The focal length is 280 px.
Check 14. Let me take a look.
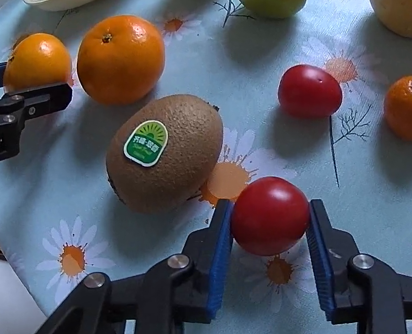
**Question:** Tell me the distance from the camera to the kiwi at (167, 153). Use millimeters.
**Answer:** 120 millimeters

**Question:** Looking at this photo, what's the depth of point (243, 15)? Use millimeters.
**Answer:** 188 millimeters

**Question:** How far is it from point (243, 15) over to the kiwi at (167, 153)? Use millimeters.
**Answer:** 133 millimeters

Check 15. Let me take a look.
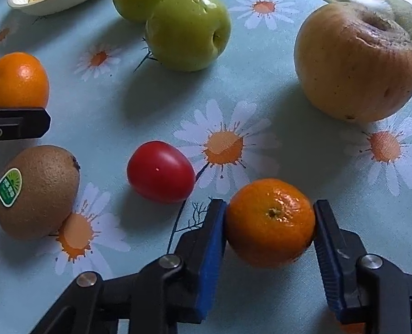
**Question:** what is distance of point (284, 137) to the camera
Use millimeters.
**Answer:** 155 millimeters

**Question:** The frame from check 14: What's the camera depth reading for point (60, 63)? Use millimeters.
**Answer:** 165 millimeters

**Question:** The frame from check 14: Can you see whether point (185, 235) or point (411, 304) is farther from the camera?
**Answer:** Point (185, 235)

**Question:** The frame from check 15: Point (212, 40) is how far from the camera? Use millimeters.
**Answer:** 153 millimeters

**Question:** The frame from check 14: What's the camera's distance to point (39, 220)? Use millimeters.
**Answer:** 160 millimeters

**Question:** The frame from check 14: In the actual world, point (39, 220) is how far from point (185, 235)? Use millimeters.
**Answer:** 103 millimeters

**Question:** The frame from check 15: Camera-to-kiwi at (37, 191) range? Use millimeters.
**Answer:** 130 millimeters

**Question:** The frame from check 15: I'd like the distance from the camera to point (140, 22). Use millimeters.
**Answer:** 209 millimeters

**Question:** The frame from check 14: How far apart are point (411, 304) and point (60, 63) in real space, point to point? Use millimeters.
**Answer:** 219 millimeters

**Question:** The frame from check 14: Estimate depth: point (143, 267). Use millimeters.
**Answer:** 138 millimeters

